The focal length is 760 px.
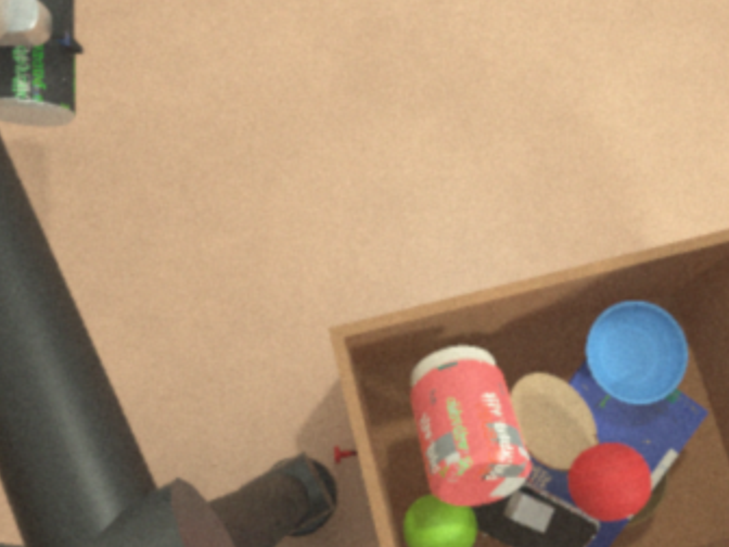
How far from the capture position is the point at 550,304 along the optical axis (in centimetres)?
74.2

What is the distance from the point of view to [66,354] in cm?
29.9

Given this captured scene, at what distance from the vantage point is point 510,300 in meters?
0.67

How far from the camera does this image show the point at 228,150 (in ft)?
3.09

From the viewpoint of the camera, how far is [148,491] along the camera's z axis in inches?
11.10

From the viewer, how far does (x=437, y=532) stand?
2.212 ft
